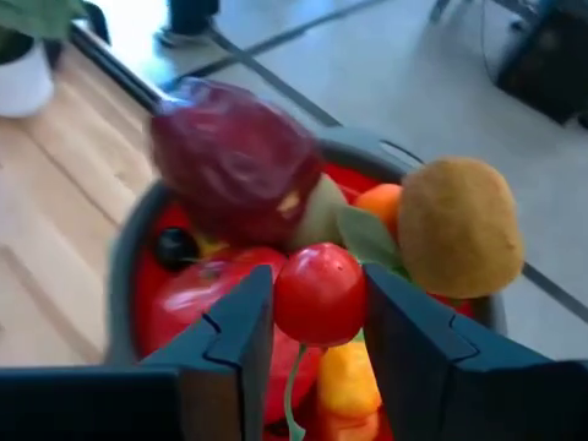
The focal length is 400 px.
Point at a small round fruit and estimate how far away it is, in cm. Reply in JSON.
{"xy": [320, 282], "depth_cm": 9.2}
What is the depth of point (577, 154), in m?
2.100
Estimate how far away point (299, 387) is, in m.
0.166
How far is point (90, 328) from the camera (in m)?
0.370
